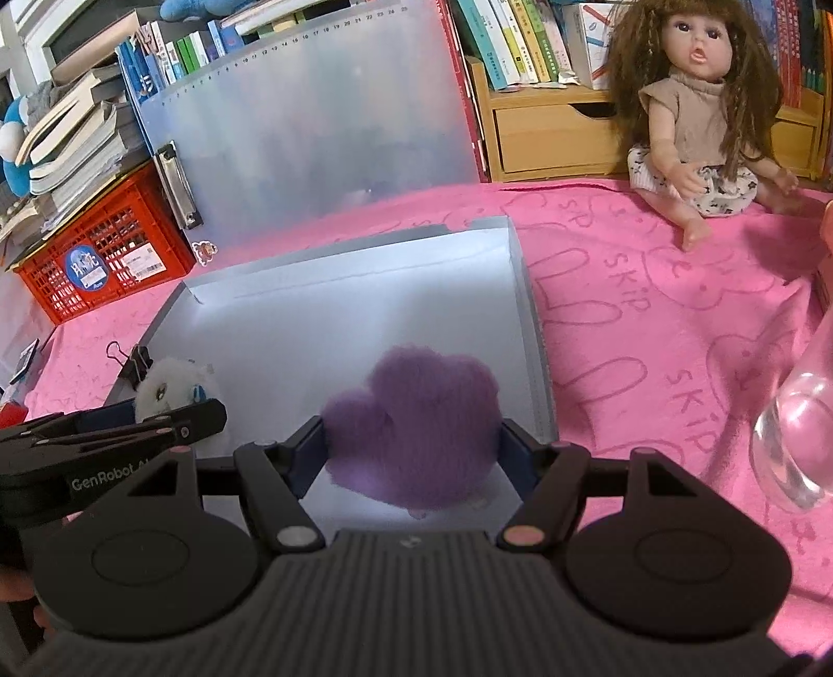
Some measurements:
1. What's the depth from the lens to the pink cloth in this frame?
Approximately 19.2 cm
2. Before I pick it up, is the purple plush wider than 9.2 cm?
No
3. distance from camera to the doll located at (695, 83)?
Approximately 21.0 cm
